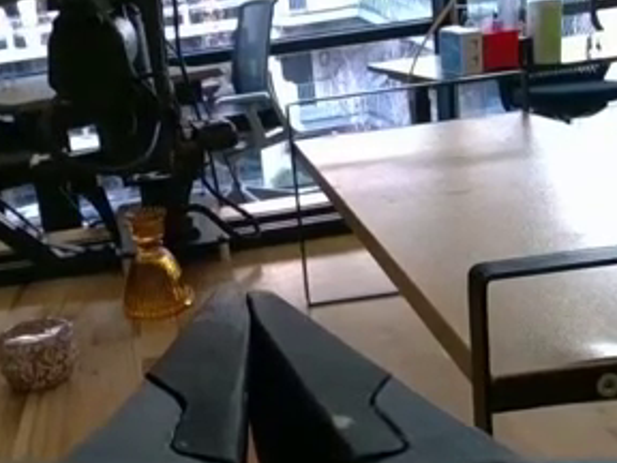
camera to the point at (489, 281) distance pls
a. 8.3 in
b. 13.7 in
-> a.
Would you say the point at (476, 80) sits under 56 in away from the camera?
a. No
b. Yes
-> a.
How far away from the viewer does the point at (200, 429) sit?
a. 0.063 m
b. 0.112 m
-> a.
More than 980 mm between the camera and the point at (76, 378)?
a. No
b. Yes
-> a.
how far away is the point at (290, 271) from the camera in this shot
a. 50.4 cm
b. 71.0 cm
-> b.
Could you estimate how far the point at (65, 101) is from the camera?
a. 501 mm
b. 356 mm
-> a.
